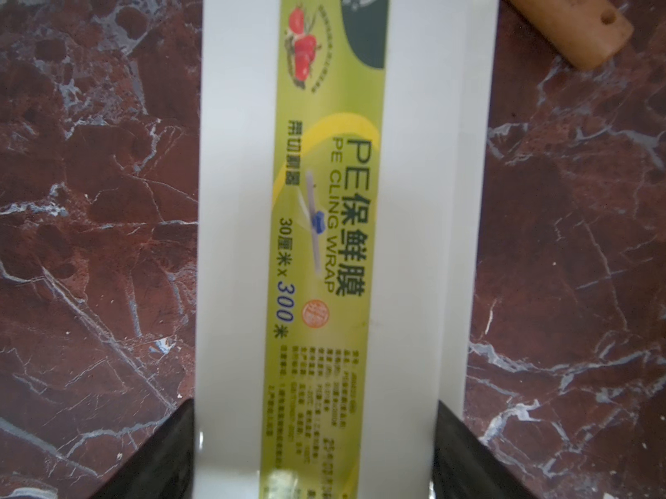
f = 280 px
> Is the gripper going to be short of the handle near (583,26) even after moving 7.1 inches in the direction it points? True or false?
False
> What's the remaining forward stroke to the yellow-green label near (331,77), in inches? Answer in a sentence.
The forward offset of the yellow-green label near (331,77) from the gripper's fingertips along the gripper's axis is 1 inch.
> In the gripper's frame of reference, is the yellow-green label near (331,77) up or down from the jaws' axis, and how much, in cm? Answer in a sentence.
For the arm to point straight at the yellow-green label near (331,77), its up/down shift in the gripper frame is 9 centimeters up.
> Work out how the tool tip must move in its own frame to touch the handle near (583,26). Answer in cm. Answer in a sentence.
Measured from the fingertips in gripper coordinates, the handle near (583,26) lies 13 centimeters to the right, 12 centimeters up and 11 centimeters forward.
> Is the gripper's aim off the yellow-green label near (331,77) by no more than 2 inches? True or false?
False
